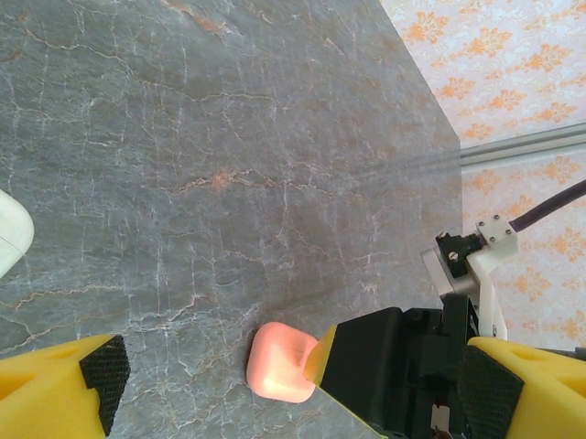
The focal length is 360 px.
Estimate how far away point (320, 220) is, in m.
0.304
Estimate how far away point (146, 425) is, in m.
0.170
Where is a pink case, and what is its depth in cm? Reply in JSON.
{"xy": [279, 361], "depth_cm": 22.0}
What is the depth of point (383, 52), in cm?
45.4
